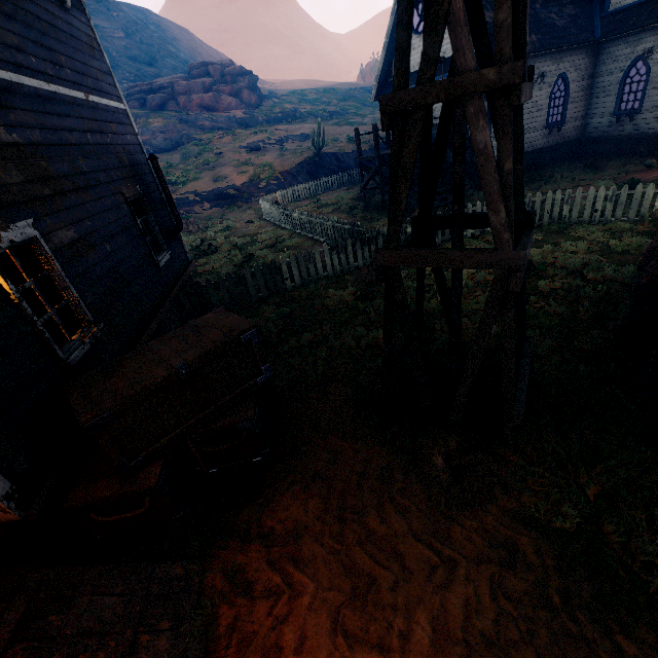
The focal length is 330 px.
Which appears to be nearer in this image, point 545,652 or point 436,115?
point 545,652

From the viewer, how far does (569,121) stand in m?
16.8

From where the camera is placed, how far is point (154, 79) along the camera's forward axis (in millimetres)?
51000

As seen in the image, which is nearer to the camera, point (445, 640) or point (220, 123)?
point (445, 640)

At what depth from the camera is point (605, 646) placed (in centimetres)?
247

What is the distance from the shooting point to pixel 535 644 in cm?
256

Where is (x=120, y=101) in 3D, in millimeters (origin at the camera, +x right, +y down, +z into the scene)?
(-4959, -5424, 7836)

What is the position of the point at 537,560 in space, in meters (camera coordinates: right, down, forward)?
(1.89, 2.10, 2.98)

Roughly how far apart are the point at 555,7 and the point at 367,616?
77.6 ft

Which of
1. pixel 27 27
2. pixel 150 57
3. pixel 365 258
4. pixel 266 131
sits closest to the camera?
pixel 27 27

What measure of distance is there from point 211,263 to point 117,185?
6206 millimetres

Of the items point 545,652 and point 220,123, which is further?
point 220,123

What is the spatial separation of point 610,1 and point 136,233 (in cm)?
2216

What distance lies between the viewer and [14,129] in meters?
4.34

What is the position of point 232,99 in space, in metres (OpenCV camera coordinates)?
(-12.64, -30.21, 43.25)

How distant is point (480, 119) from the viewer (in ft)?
8.64

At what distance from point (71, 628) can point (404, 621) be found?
2.68m

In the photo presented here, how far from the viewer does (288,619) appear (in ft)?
8.92

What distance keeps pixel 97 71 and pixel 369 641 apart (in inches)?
415

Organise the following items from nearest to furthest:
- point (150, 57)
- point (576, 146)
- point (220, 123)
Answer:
point (576, 146) → point (220, 123) → point (150, 57)

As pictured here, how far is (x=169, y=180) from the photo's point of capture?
2770 centimetres

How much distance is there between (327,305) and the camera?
8383 millimetres

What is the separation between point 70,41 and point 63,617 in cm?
897
